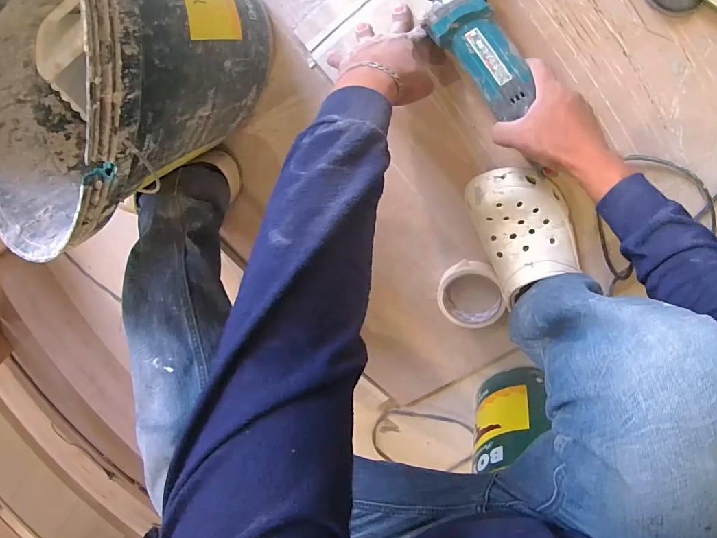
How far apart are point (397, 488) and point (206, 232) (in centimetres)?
37.2

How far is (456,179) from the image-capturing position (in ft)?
1.69

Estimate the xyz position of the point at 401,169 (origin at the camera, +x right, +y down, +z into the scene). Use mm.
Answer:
(53, -130, 545)

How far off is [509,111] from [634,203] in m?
0.16

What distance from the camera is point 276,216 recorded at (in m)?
0.25

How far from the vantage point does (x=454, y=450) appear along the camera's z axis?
771 millimetres

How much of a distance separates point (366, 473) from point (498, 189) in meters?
0.35

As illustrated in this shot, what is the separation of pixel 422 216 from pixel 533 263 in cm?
16.4

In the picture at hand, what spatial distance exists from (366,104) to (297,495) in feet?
0.86

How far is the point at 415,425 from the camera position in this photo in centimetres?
77.2

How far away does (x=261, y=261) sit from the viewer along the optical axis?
0.770ft

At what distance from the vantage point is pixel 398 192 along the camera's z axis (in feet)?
1.84

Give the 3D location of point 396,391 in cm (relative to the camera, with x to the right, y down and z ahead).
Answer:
(6.2, 21.8, 73.9)

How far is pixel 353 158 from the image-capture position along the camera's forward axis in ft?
0.90

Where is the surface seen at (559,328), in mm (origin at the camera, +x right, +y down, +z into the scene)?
(181, 55, 354)

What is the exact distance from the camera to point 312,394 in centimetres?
20.3

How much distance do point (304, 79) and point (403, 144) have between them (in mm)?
159

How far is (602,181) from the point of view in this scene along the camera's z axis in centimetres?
32.4
